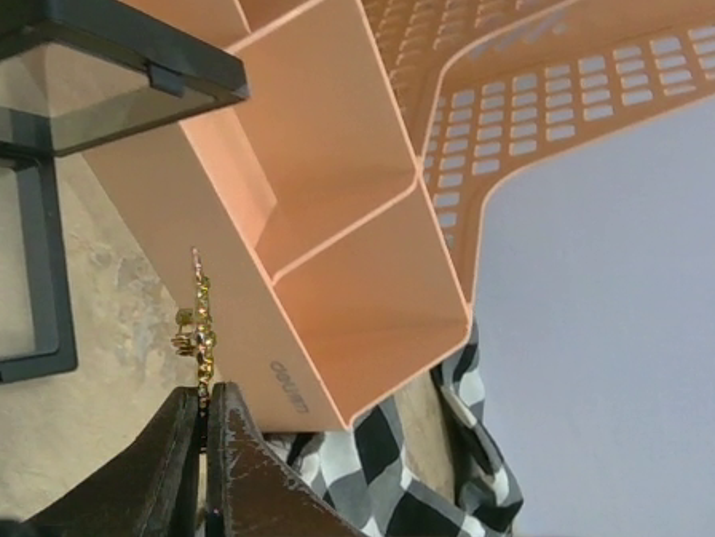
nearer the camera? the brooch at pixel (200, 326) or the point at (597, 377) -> The brooch at pixel (200, 326).
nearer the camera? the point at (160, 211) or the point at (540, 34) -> The point at (160, 211).
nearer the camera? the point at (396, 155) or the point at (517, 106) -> The point at (396, 155).
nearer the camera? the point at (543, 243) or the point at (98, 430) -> The point at (98, 430).
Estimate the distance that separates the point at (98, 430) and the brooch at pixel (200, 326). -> Around 97 mm.
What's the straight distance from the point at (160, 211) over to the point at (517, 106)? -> Around 296 mm.
